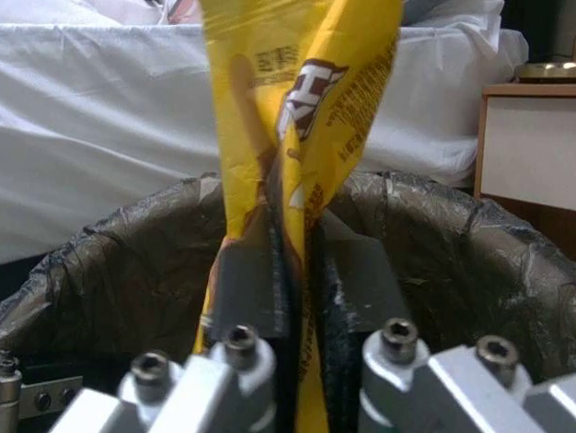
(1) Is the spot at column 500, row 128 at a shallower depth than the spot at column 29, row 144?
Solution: No
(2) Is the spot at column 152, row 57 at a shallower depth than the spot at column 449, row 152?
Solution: Yes
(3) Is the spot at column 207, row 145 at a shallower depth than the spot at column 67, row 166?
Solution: No
